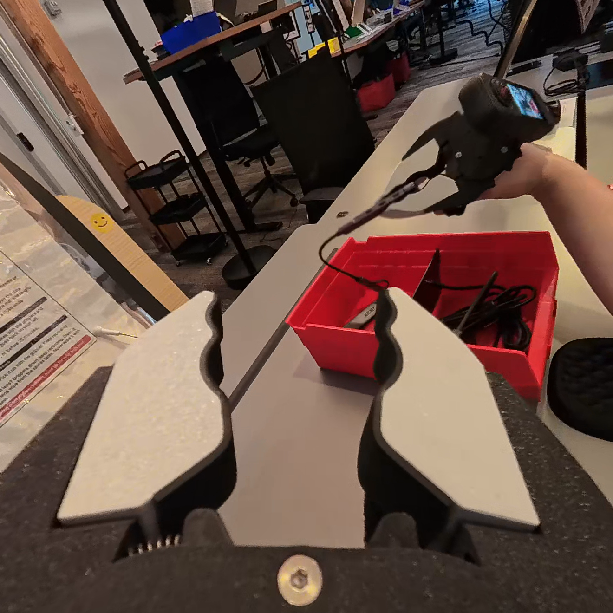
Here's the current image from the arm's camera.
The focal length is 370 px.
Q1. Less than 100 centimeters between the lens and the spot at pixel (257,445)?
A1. yes

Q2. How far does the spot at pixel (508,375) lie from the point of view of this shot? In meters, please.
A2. That's 0.376 meters.

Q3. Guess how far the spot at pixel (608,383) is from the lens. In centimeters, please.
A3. It's 38.0 centimeters away.

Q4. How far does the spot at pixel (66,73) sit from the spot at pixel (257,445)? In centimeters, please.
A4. My estimate is 300.9 centimeters.

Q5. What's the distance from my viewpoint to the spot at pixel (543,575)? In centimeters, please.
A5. The spot at pixel (543,575) sits about 5.3 centimeters away.

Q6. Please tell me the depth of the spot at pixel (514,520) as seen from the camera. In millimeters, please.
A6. It's 59 millimeters away.

